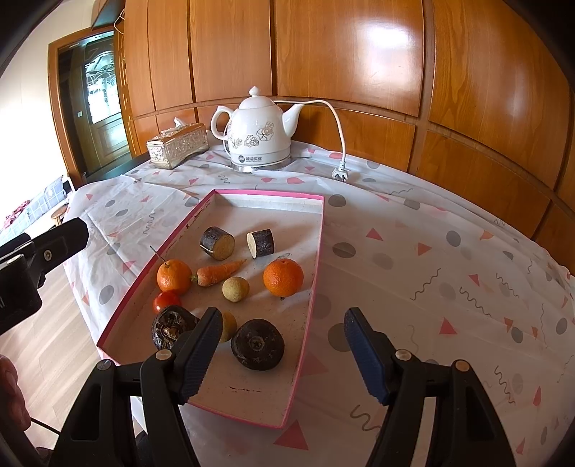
Query: Distance from the spot at [229, 268] to the spot at [363, 322]? (Unit: inches)
Result: about 6.9 inches
Query: Tell me how far it is between the spot at [127, 174] and the spot at [298, 167]. (Unit: inches)
Result: about 22.4 inches
Query: Distance, the spot at [105, 247] to the spot at [228, 102]? (Unit: inches)
Result: about 22.7 inches
Query: Does the spot at [127, 174] or the spot at [363, 322] sit farther from the camera?
Result: the spot at [127, 174]
Query: So how far away from us is the spot at [228, 102] in this picture? (Unit: inches)
Result: about 23.2 inches
Query: Looking at this photo, what's the depth of the spot at [298, 167]? (Unit: inches)
Result: about 18.7 inches
Query: Work out how far the spot at [264, 84] is from the camera's viewpoint. (Unit: inches)
Result: about 19.0 inches
